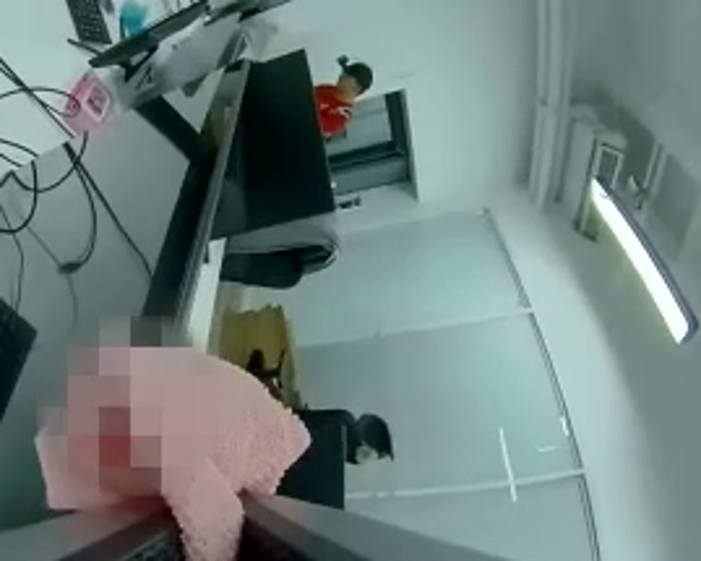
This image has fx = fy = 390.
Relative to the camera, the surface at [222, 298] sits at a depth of 2.91 m.
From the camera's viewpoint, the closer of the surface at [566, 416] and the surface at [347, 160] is the surface at [566, 416].
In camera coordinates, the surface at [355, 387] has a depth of 2.74 m.
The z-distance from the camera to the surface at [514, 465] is 2.26 m.
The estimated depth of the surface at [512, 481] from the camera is 2.20 m.
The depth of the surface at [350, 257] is 3.56 m.
